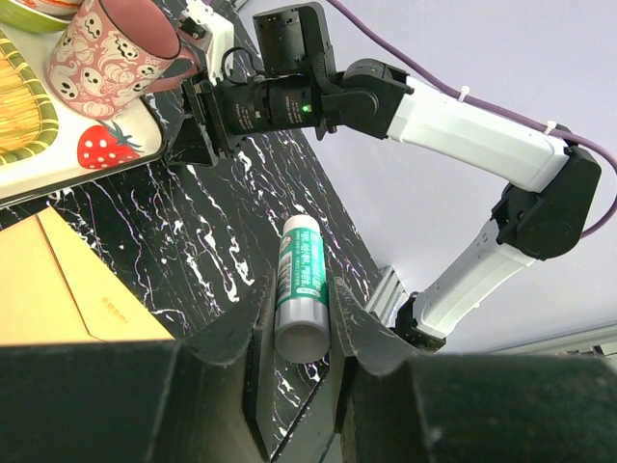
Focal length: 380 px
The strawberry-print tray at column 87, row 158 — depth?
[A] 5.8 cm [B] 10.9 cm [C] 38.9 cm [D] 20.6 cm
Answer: [C]
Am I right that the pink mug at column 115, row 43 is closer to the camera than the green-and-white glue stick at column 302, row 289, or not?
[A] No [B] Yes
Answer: [A]
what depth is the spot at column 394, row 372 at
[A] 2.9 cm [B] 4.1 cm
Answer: [B]
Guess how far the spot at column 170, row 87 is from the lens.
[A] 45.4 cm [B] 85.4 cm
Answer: [A]
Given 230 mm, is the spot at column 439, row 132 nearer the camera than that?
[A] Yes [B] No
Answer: [B]
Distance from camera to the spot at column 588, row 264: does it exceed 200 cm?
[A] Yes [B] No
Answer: [B]
